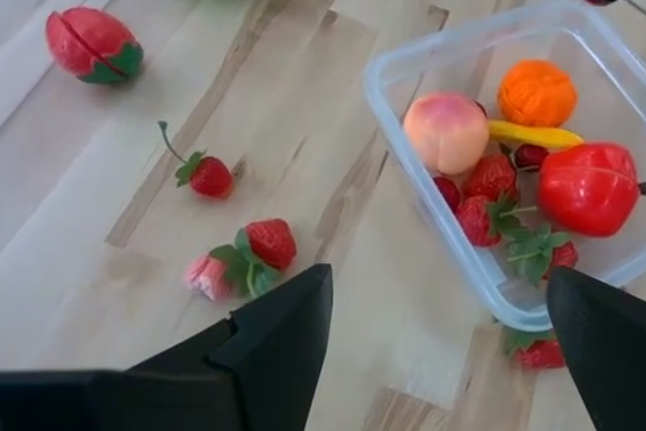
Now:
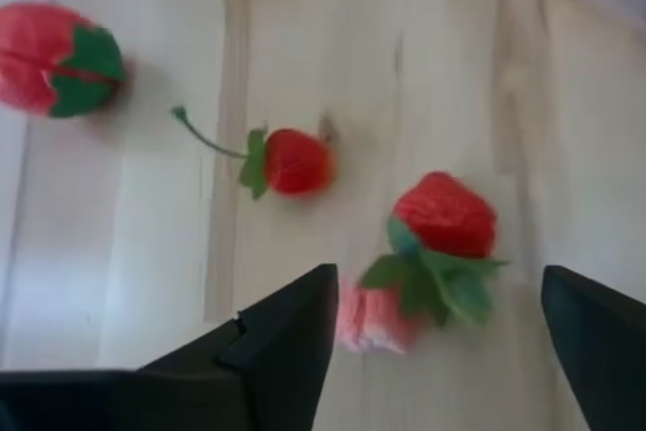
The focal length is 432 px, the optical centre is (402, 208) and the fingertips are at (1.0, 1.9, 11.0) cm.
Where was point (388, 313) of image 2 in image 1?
[216, 274]
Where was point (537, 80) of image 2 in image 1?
[360, 200]
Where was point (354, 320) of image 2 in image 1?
[196, 270]
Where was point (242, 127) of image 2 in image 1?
[191, 142]
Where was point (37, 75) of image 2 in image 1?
[88, 56]
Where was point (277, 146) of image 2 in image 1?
[206, 165]
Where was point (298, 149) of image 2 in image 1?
[216, 173]
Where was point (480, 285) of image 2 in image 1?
[269, 282]
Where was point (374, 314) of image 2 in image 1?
[208, 272]
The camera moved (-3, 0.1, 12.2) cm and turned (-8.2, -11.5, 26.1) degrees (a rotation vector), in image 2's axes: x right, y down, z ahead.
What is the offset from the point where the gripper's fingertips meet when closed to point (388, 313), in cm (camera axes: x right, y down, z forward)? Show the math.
In image 1: (216, 274)
Lens distortion: small
Corrected for the turn = (216, 274) rotated by (8.2, 11.5, -26.1) degrees = (342, 262)
Shift in y = 262 - 313 = -51 px
Pixels from centre = 262 - 208 = 54 px
Depth = (focal length · move down - pixels from centre · move ahead) / shift = (432 · 0.1 - 54 · 12.2) / (-51) = (43.2 - 658.8) / (-51) = -615.6 / (-51) = 12.1 cm
Right of the camera = (x - centre x) · depth / focal length = (388 - 402) · 12.1 / 432 = -0.4 cm
Down from the camera = (y - centre y) · depth / focal length = (313 - 208) · 12.1 / 432 = 2.9 cm
From the fingertips = (right, down, depth) - fingertips = (-0.4, 2.9, 12.1) - (1.0, 1.9, 11.0) = (-1.4, 1.0, 1.1) cm
Would the fingertips close on that exact spot? maybe
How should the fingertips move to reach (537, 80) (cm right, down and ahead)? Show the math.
In image 1: (360, 200)
Lens distortion: small
Corrected for the turn = (360, 200) rotated by (8.2, 11.5, -26.1) degrees = (431, 140)
Shift in x = 431 - 537 = -106 px
Pixels from centre = 431 - 402 = 29 px
Depth = (focal length · move right - pixels from centre · move ahead) / shift = (432 · (-3) - 29 · 12.2) / (-106) = (-1296 - 353.8) / (-106) = -1649.8 / (-106) = 15.6 cm
Right of the camera = (x - centre x) · depth / focal length = (537 - 402) · 15.6 / 432 = 4.9 cm
Down from the camera = (y - centre y) · depth / focal length = (80 - 208) · 15.6 / 432 = -4.6 cm
From the fingertips = (right, down, depth) - fingertips = (4.9, -4.6, 15.6) - (1.0, 1.9, 11.0) = (3.9, -6.5, 4.6) cm
Would the fingertips close on that exact spot? no
